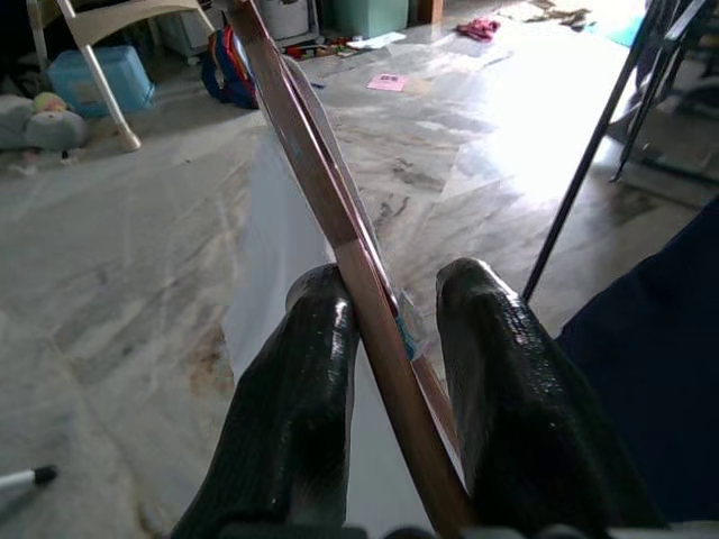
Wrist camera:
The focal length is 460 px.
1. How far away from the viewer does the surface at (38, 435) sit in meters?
0.858 m
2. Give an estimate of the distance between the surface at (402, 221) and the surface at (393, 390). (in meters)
1.172 m
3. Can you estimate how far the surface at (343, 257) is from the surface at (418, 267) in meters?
1.038 m
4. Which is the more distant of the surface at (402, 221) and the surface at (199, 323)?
the surface at (402, 221)
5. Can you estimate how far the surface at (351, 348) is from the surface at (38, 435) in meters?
1.034 m
